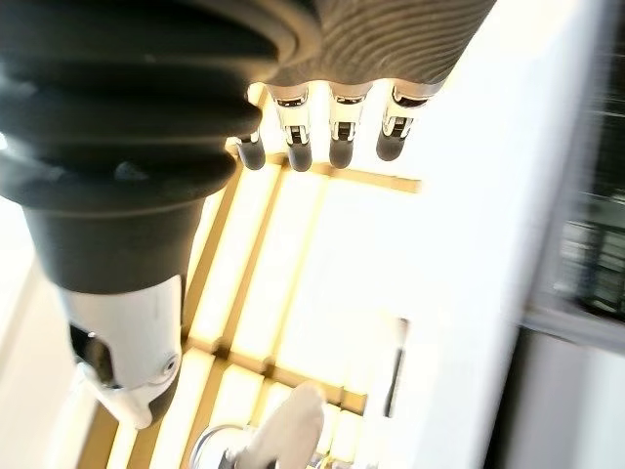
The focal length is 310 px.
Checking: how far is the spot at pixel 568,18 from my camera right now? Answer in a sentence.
I'd say 290 mm.

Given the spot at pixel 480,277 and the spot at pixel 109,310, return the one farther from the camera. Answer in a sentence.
The spot at pixel 480,277, it's more distant.

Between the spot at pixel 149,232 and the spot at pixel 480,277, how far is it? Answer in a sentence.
They're about 261 mm apart.

